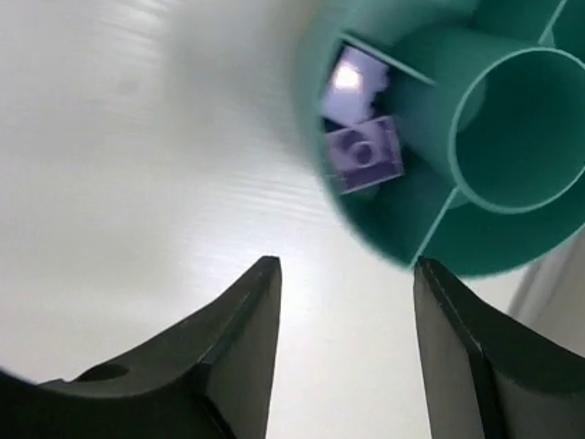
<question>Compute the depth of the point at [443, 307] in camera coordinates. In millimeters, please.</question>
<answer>about 102mm</answer>
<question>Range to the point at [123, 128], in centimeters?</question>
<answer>about 27.9cm</answer>
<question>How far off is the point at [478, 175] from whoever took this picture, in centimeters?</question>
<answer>about 23.0cm</answer>
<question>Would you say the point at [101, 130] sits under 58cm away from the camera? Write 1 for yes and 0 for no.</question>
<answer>1</answer>
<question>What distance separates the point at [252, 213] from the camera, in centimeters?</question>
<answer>about 30.9cm</answer>
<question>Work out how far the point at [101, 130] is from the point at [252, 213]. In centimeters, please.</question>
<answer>about 8.9cm</answer>
